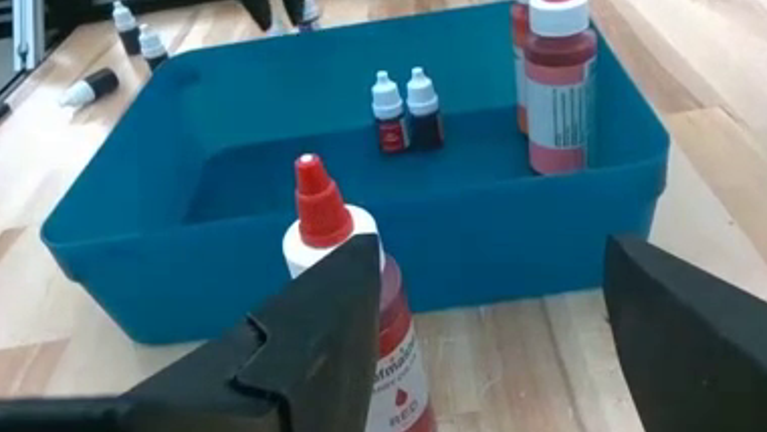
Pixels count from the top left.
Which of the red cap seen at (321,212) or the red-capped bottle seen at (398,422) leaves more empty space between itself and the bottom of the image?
the red cap
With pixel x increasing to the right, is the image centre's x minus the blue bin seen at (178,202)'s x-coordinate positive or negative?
positive
